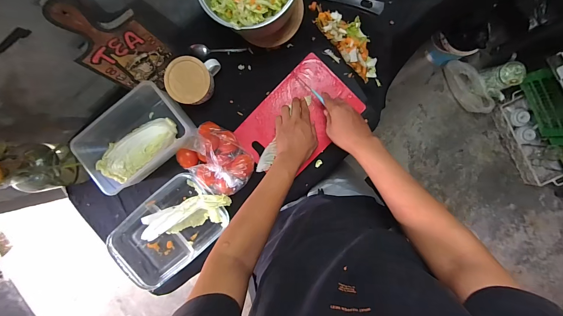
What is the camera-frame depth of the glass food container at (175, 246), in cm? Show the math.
Edge pixels: (123, 272), (211, 193)
Real span across the line of sight ≈ 29.3 cm
Apparent span = √((211 - 123)² + (272 - 193)²) = 118 px
Focal length ≈ 270 px
Distance = focal length × real span / apparent span = 270 × 29.3 / 118 = 67.0 cm
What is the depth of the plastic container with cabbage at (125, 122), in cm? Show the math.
Edge pixels: (89, 175), (177, 103)
Real span across the line of sight ≈ 26.7 cm
Apparent span = √((177 - 89)² + (175 - 103)²) = 114 px
Distance = focal length × real span / apparent span = 270 × 26.7 / 114 = 63.2 cm
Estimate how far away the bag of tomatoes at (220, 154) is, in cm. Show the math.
Edge pixels: (194, 137), (246, 183)
Real span across the line of sight ≈ 15.9 cm
Apparent span = √((246 - 194)² + (183 - 137)²) = 69 px
Distance = focal length × real span / apparent span = 270 × 15.9 / 69 = 62.2 cm
